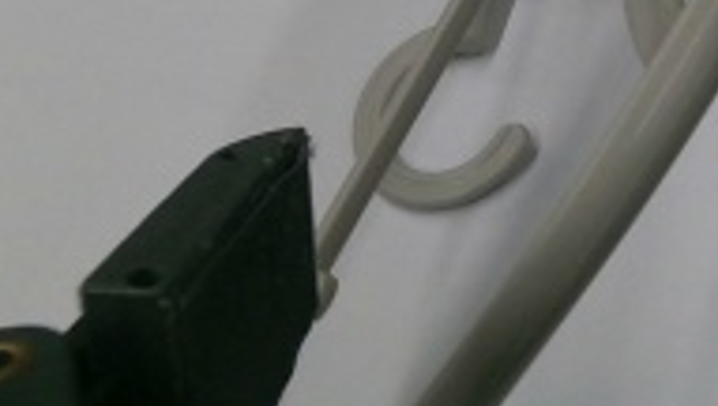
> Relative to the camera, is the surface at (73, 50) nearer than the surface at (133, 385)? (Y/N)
N.
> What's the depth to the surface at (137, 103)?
~32.3 centimeters.
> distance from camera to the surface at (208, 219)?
~8.4 centimeters.
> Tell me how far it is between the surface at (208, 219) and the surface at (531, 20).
~19.7 centimeters.
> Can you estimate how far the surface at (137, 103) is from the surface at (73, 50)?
~5.1 centimeters.
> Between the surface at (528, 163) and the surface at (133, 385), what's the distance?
~17.7 centimeters.
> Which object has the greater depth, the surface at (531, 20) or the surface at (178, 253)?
The surface at (531, 20).
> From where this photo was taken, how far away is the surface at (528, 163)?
~23.7 centimeters.
